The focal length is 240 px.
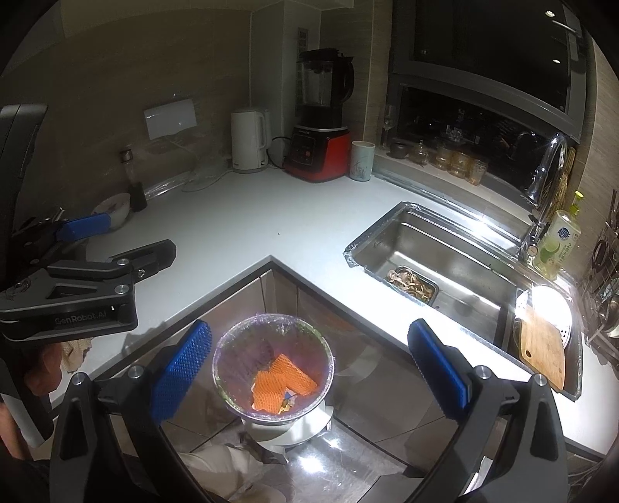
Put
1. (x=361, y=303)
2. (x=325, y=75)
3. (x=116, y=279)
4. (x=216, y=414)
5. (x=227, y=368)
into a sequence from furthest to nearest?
(x=216, y=414), (x=325, y=75), (x=227, y=368), (x=361, y=303), (x=116, y=279)

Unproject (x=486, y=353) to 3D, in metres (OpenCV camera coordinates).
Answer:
(0.327, 0.183, 0.321)

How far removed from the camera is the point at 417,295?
69.0 cm

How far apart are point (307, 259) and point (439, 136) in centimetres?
77.0

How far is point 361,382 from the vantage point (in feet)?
1.75

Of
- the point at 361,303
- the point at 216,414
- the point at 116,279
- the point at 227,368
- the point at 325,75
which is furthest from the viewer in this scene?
the point at 216,414

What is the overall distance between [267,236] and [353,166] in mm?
461

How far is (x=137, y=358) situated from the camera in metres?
0.33

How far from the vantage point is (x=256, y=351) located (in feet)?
1.92

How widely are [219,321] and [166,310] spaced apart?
0.14 m

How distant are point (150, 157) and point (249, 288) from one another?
24.13 inches

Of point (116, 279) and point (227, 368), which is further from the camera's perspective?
point (227, 368)

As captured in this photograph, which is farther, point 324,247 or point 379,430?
point 379,430

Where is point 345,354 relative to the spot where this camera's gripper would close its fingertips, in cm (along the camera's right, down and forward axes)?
(8.4, 19.8, 39.2)

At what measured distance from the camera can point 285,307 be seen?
2.037 feet

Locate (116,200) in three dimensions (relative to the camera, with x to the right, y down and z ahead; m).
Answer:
(-0.659, -0.186, 0.604)

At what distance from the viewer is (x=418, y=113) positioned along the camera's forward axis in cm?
78.0

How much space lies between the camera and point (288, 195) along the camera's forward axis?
2.399 ft

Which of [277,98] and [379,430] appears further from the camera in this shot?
[277,98]

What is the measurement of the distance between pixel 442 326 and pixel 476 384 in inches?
14.77

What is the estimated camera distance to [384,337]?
0.38m

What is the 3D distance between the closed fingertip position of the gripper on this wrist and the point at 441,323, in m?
0.36

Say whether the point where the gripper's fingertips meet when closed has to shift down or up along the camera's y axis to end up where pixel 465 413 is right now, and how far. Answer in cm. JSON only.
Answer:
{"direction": "down", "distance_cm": 1.8}

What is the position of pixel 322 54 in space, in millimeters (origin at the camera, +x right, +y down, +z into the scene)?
(42, -642, 564)

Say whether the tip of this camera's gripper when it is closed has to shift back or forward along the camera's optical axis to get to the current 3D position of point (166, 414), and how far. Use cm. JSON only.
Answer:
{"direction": "back", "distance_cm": 6.3}

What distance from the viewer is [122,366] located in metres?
0.30

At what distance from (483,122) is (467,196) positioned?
0.33 meters
